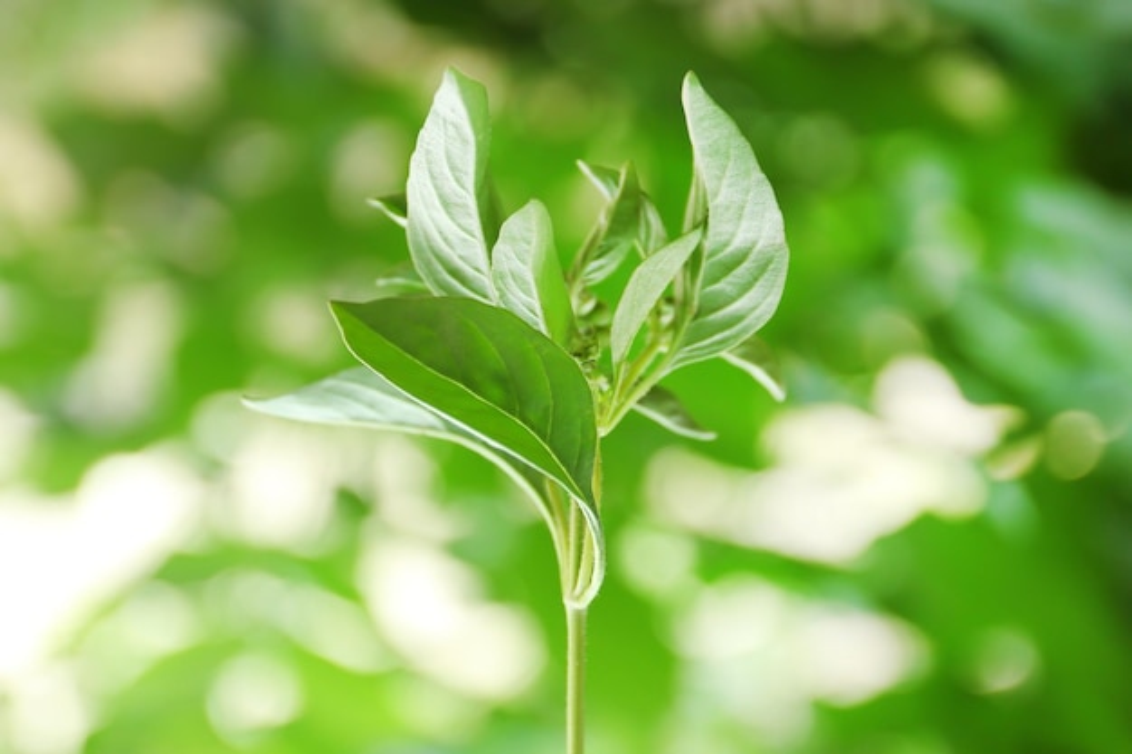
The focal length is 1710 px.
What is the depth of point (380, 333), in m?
0.226
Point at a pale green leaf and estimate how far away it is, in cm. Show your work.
Pixel: (389, 414)
Opposite edges: (245, 400), (541, 476)
Size in the image = √((541 − 245)² + (476 − 400)²) = 306 px
Physical size ≈ 4.9 cm
Distance from the camera = focal length × physical size / size in the image = 1710 × 4.9 / 306 = 27.4 cm
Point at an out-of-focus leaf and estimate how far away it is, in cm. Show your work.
Pixel: (758, 366)
Opposite edges: (740, 344), (785, 398)
Size in the image = √((785 − 740)² + (398 − 344)²) = 70 px
Physical size ≈ 1.1 cm
Distance from the camera = focal length × physical size / size in the image = 1710 × 1.1 / 70 = 26.9 cm
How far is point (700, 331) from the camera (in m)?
0.262
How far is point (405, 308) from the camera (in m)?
0.227
